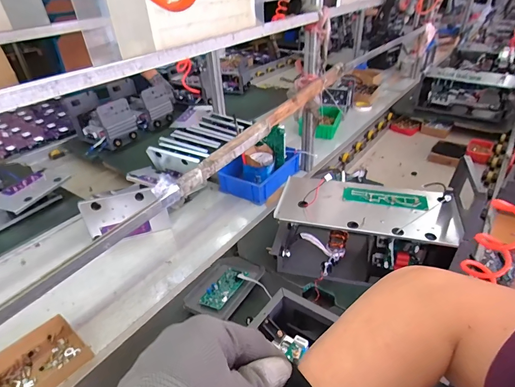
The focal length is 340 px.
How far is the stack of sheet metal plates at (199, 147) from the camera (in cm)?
138.2
